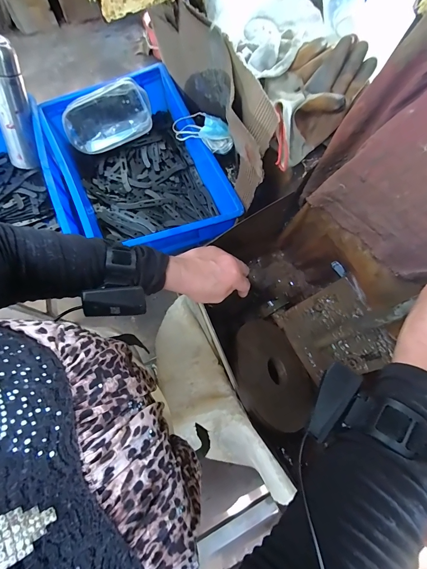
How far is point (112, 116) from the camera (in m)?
0.648
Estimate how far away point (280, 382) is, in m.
0.505
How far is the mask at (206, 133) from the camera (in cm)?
60.5
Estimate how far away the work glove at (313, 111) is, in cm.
44.1
